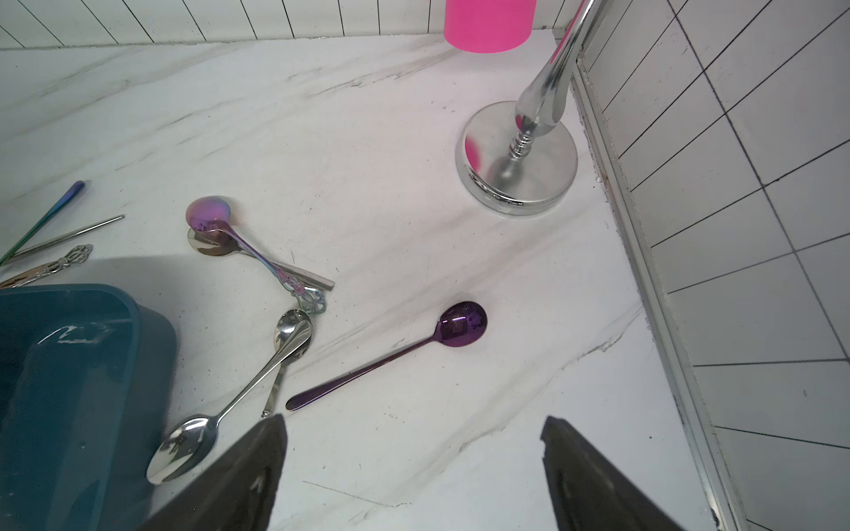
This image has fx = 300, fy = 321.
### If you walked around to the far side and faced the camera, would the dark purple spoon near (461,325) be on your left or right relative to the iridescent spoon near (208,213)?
left

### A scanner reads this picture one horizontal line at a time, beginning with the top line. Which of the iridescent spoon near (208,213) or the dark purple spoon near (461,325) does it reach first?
the iridescent spoon

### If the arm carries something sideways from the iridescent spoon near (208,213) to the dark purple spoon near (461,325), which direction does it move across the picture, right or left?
right

